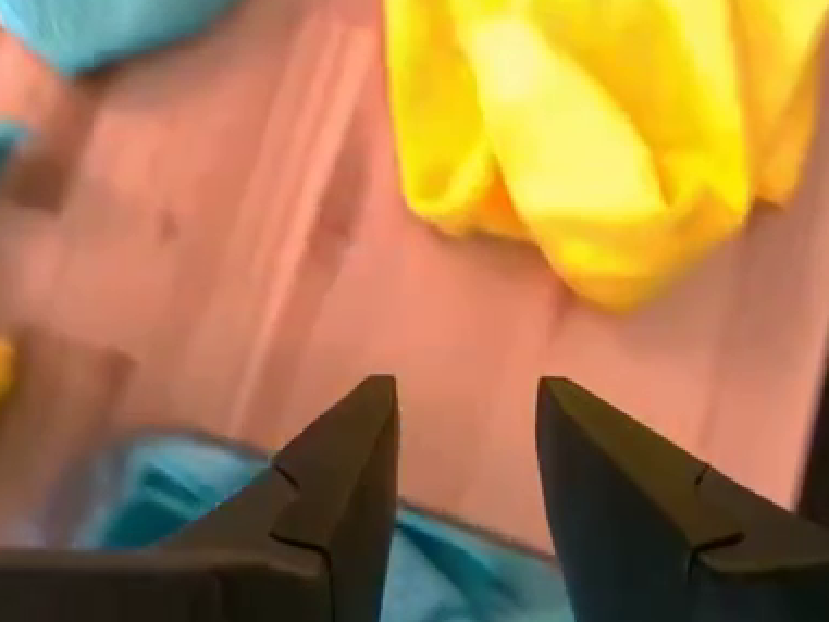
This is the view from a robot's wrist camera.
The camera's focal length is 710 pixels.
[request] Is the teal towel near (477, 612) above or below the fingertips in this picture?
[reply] below
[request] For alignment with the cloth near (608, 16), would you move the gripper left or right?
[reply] right
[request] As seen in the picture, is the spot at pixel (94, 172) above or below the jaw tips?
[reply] above
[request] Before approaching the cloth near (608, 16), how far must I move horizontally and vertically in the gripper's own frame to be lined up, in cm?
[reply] right: 6.8 centimeters / up: 6.3 centimeters
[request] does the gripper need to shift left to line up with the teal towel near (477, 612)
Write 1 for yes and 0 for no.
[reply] 0
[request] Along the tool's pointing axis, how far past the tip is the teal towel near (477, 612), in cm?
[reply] 9.3 centimeters
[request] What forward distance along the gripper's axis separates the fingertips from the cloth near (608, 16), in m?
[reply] 0.209 meters
